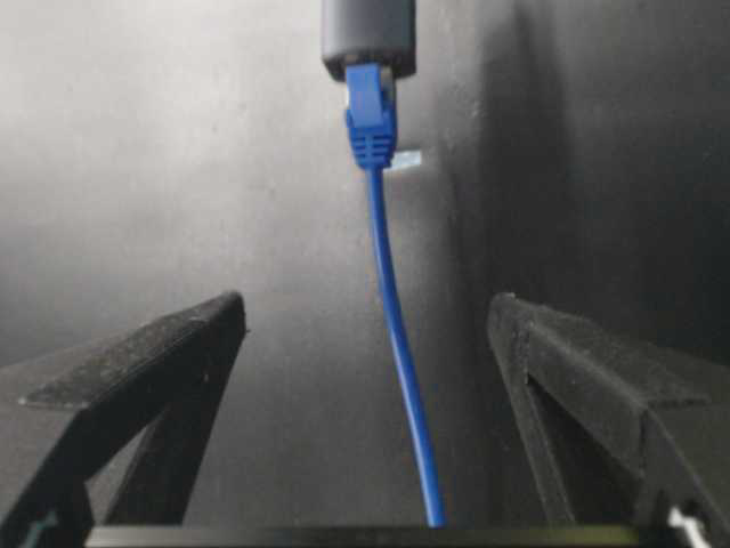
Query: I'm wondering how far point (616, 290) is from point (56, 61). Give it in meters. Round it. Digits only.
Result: 0.19
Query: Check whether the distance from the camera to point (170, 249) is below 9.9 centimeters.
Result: No
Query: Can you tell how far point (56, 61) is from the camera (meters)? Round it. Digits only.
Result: 0.24
